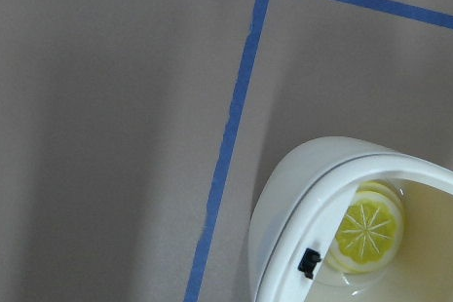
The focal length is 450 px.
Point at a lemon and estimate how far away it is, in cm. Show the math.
Position in the image: (368, 228)
Edge pixels: (352, 274), (389, 189)
Apparent span = sqrt((389 - 352)^2 + (274 - 189)^2) = 93 px
True span ≈ 7.2 cm
Depth = focal length * true span / apparent span = 450 * 7.2 / 93 = 34.8 cm
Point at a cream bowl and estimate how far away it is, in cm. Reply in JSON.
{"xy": [443, 245], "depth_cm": 30.8}
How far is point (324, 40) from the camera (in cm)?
34.7
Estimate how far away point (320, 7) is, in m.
0.345
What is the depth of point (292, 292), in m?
0.218
